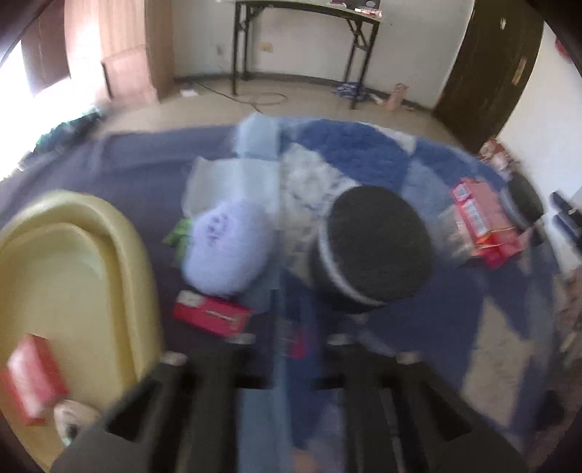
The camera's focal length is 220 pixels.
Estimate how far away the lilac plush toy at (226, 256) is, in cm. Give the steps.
Real size ≈ 5.2 cm
Endpoints: (218, 296), (240, 200)
Size in the image = √((240 − 218)² + (296 − 200)²) = 98 px
Depth = focal length × real size / size in the image = 220 × 5.2 / 98 = 11.7 cm
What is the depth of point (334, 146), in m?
0.188
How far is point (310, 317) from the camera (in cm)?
12.1
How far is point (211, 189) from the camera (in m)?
0.156
